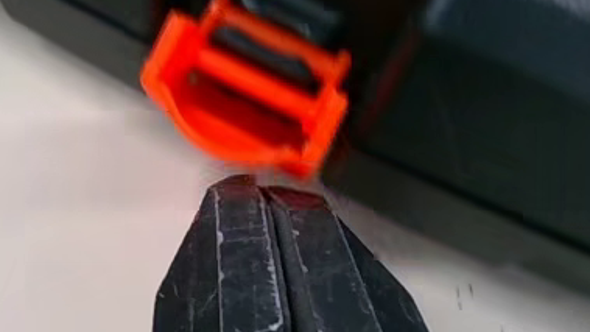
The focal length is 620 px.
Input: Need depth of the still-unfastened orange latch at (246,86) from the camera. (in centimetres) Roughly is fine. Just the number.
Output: 9
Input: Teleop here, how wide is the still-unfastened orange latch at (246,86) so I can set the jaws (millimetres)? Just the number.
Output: 29
